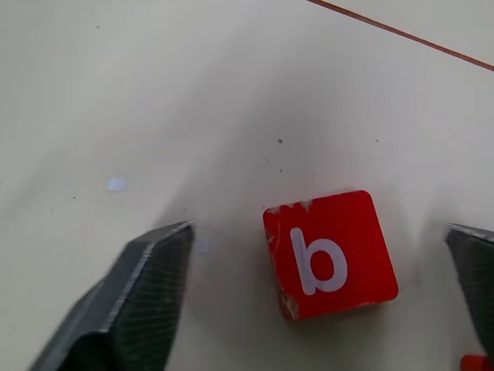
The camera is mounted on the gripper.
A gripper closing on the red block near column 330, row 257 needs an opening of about 3.0 centimeters.
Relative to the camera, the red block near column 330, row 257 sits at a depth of 9.0 centimeters.
